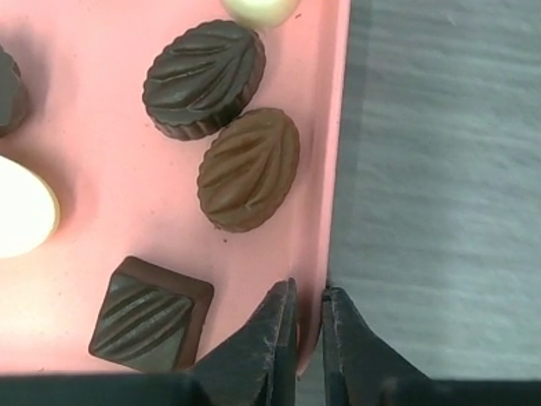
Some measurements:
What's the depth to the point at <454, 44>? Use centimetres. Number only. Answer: 14.7
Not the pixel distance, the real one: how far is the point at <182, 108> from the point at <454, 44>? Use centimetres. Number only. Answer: 7.6
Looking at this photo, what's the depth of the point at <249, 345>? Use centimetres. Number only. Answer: 9.6
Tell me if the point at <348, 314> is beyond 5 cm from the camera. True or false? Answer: true
